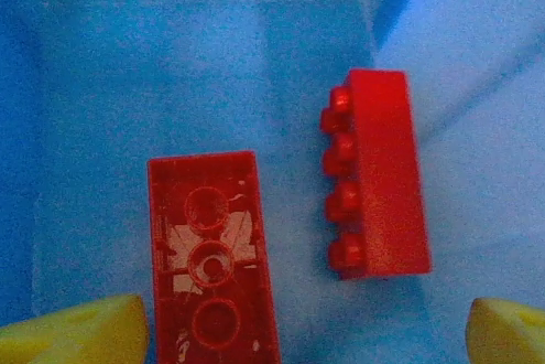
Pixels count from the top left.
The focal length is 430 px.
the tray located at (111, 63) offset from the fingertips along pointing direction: 0.085 m
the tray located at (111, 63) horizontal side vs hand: left
